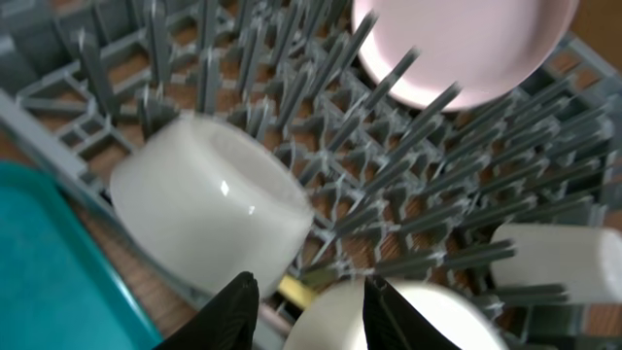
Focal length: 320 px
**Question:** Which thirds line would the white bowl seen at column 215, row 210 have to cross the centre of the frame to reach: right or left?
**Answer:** right

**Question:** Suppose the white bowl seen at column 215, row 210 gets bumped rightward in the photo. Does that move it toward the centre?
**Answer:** yes

